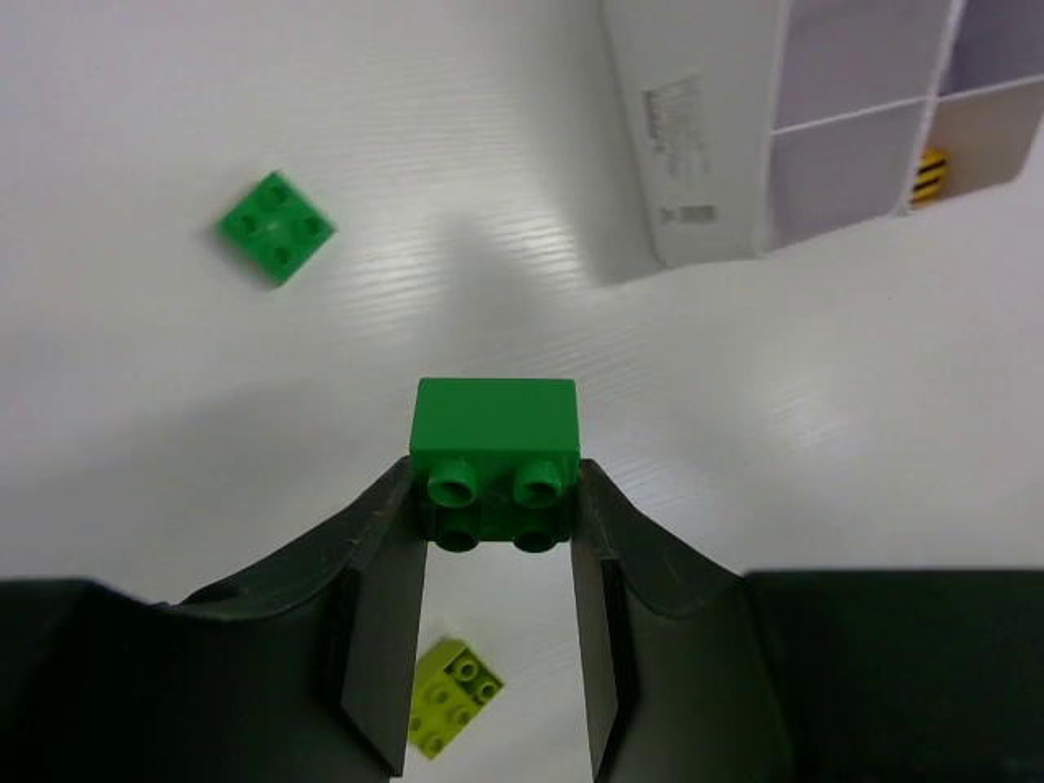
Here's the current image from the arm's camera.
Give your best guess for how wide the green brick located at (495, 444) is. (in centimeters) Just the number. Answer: 3.1
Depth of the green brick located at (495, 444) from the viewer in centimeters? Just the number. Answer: 11.6
